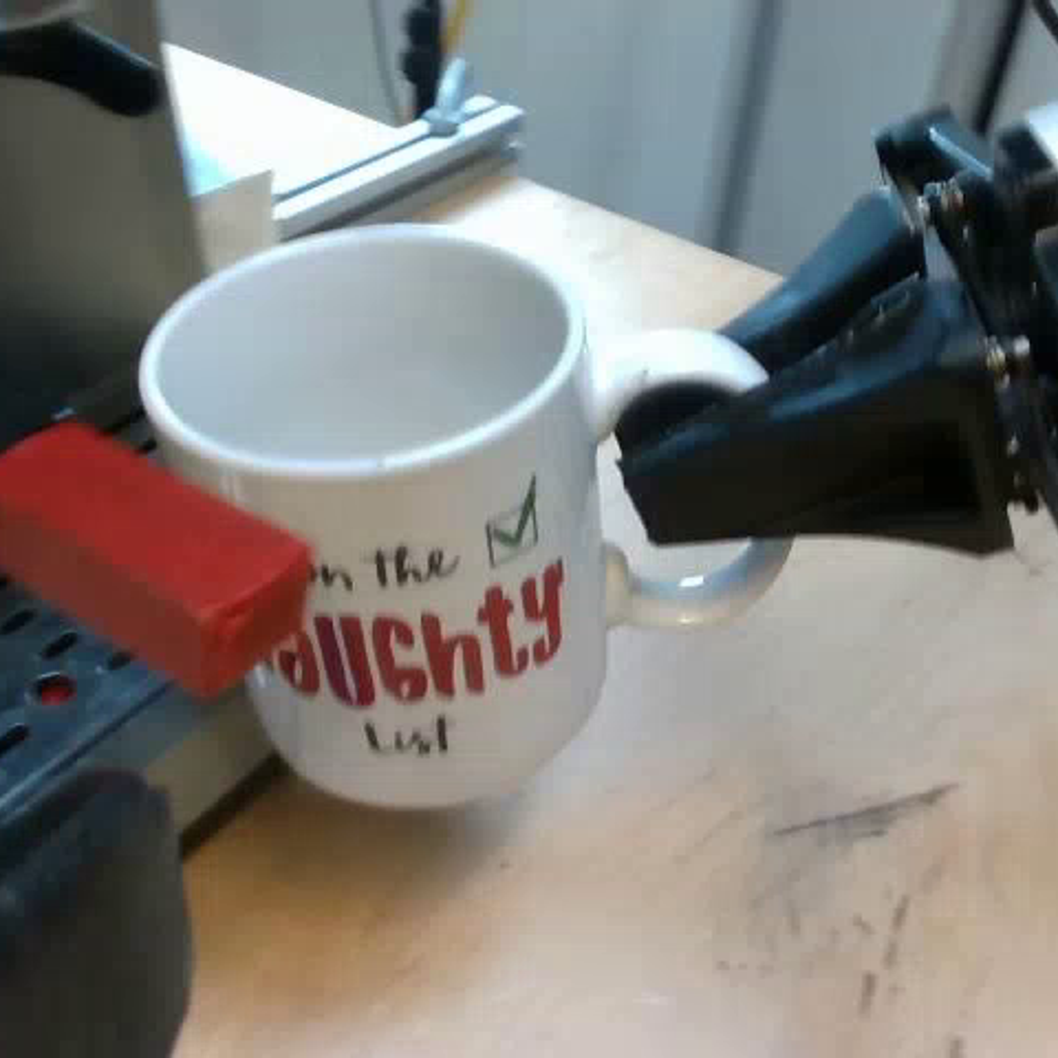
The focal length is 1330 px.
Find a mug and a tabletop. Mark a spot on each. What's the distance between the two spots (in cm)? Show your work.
Mug: at (375, 419), depth ≈ 29.6 cm
Tabletop: at (827, 750), depth ≈ 43.6 cm
Offset in the image plane ≈ 15.3 cm
Depth offset = 43.6 - 29.6 = 14.0 cm
Straight-line distance = sqrt(offset in the image plane^2 + depth offset^2) = sqrt(15.3^2 + 14.0^2) = 20.7 cm
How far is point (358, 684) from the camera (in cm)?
26.1
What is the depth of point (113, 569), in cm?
17.9
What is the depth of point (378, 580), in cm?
23.9
